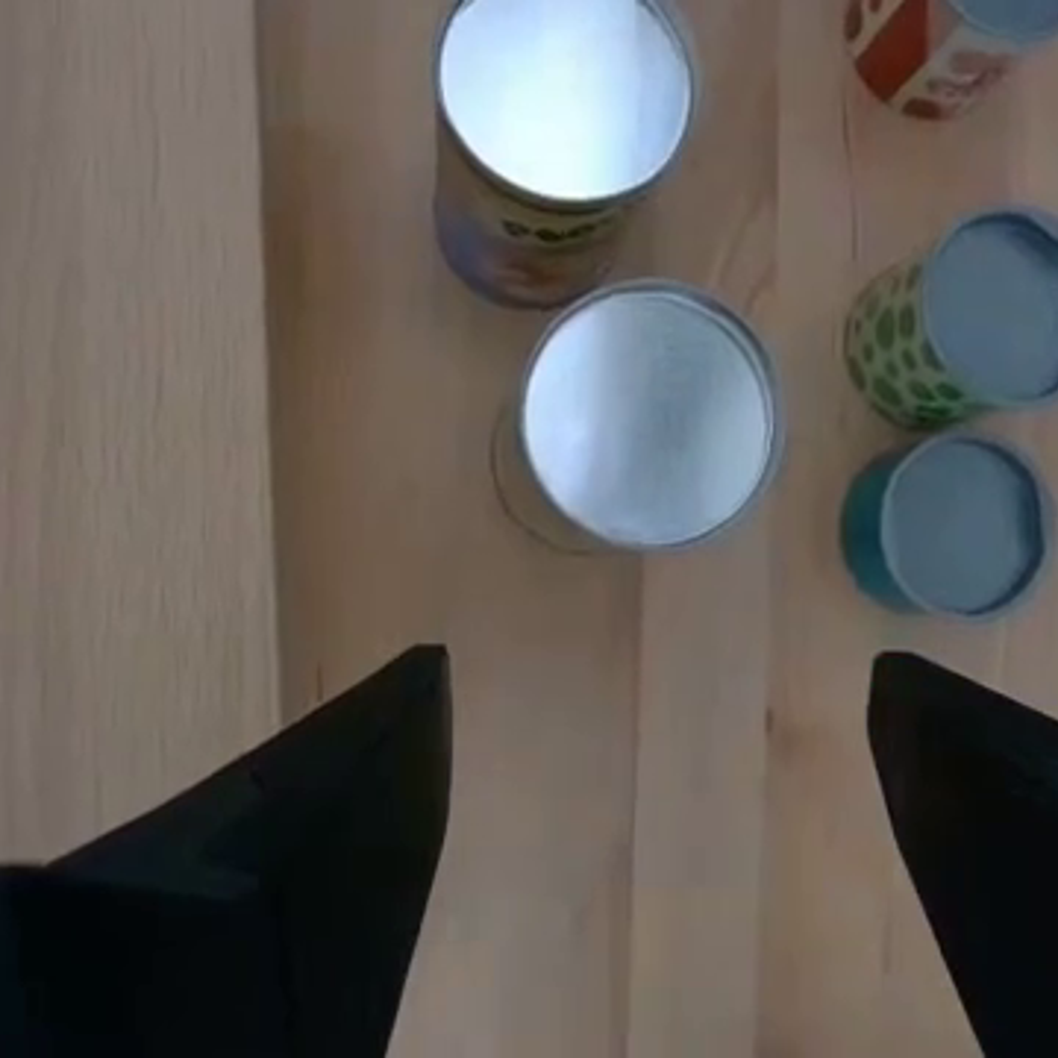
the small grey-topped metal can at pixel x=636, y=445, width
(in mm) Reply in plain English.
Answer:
Around 70 mm, I'd say.
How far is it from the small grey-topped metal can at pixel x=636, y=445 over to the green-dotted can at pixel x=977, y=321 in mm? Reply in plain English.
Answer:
Roughly 134 mm.
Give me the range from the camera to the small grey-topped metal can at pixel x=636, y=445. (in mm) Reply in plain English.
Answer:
I'd estimate 236 mm.
